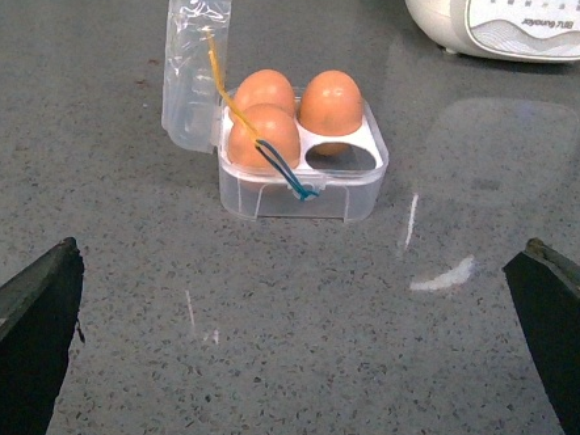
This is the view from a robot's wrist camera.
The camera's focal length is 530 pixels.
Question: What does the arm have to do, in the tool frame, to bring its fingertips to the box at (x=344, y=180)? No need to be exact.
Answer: right 2in / down 4in / forward 6in

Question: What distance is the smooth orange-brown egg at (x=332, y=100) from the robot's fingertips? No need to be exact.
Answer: 9in

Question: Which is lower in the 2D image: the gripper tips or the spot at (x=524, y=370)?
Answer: the spot at (x=524, y=370)

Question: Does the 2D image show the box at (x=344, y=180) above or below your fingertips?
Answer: above

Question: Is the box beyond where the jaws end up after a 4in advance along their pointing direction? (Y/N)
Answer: Y

